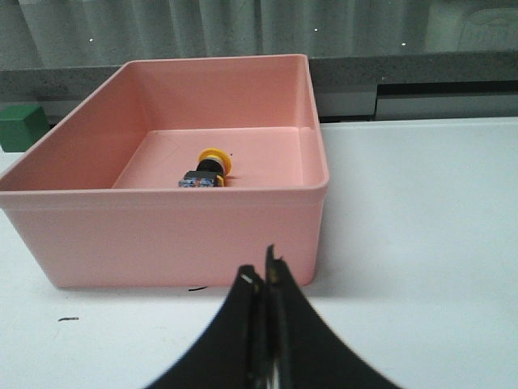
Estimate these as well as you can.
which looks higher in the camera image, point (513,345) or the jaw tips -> The jaw tips
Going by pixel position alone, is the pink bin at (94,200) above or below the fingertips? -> Above
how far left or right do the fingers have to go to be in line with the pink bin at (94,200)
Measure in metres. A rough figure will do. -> Left 0.11 m
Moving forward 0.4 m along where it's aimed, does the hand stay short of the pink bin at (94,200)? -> No
